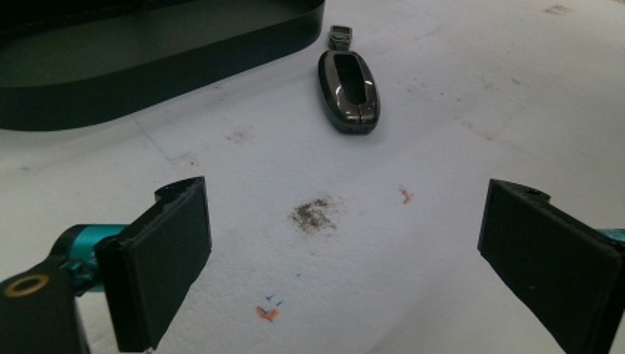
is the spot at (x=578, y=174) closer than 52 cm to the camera Yep
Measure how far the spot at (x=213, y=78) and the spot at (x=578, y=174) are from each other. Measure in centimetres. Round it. 26
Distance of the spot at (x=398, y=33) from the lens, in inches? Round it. 13
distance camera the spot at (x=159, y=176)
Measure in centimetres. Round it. 18
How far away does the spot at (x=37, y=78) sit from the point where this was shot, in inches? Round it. 9
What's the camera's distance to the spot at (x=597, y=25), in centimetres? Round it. 42
